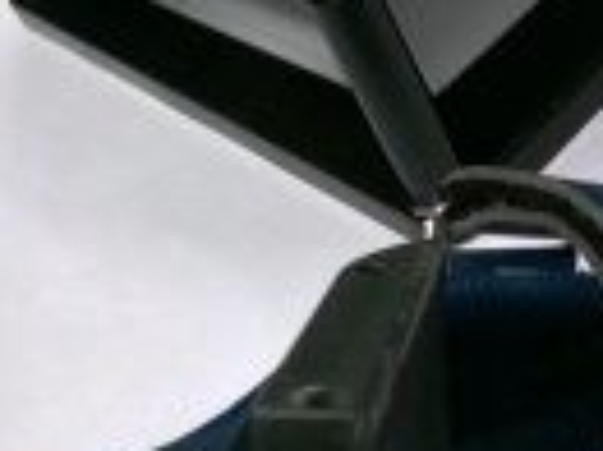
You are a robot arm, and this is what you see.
Operator: Please tell me the depth of the point at [324, 186] as seen from the camera. Roughly is fine.
Robot: roughly 295 mm
Operator: Please tell me the depth of the point at [135, 315] as seen from the camera. Roughly is fine.
Robot: roughly 299 mm
Operator: Please tell me the depth of the point at [200, 57] as seen from the camera. Roughly is fine.
Robot: roughly 357 mm
Operator: Please tell me the depth of the point at [485, 29] as seen from the camera. Roughly is fine.
Robot: roughly 314 mm
Operator: Please tell me the depth of the point at [144, 158] as seen from the camera. Roughly is fine.
Robot: roughly 350 mm
Operator: Please tell me the depth of the point at [6, 186] as seen from the camera. Roughly is fine.
Robot: roughly 374 mm
Operator: Compute the depth of the point at [2, 342] in camera coordinates. Roughly is fine.
Robot: roughly 317 mm
Operator: I need the actual distance from the point at [135, 315] to the point at [2, 342], not the on-screen one. Roughly is fine.
Robot: roughly 44 mm
